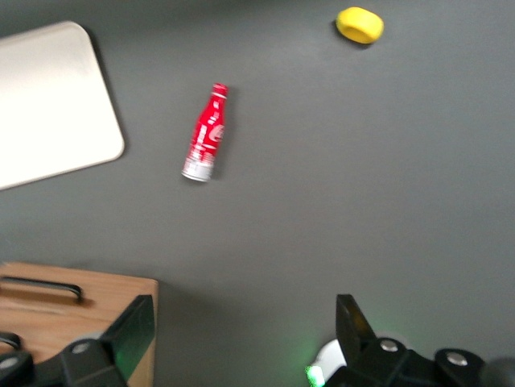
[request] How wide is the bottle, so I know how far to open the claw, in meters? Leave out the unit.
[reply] 0.053
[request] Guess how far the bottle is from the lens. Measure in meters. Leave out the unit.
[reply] 0.587
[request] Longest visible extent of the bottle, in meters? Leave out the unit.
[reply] 0.189
